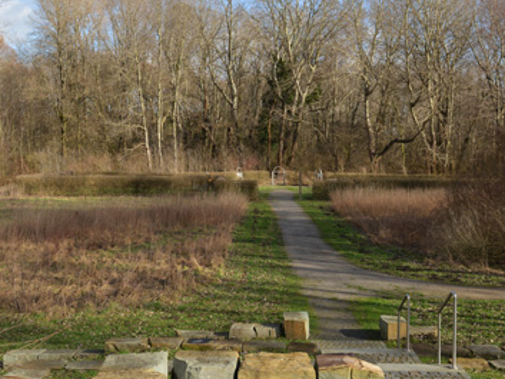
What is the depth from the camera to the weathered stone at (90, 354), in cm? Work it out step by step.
Edge pixels: (75, 354), (103, 354)
Real span across the line of sight ≈ 35.6 cm
Span in the image = 103 − 75 = 28 px
Focal length ≈ 600 px
Depth = focal length × real span ÷ span in the image = 600 × 35.6 ÷ 28 = 762.9 cm
